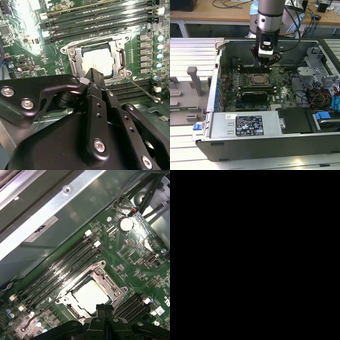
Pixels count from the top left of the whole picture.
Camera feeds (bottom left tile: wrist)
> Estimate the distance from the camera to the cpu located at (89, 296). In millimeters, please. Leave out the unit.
219
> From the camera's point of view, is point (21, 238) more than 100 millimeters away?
no
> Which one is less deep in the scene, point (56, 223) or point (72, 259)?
point (56, 223)
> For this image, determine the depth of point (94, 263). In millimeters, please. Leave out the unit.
222
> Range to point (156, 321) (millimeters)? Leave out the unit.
224
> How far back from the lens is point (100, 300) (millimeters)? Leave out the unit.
219
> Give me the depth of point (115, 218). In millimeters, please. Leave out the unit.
220
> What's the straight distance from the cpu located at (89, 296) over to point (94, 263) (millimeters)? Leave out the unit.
53
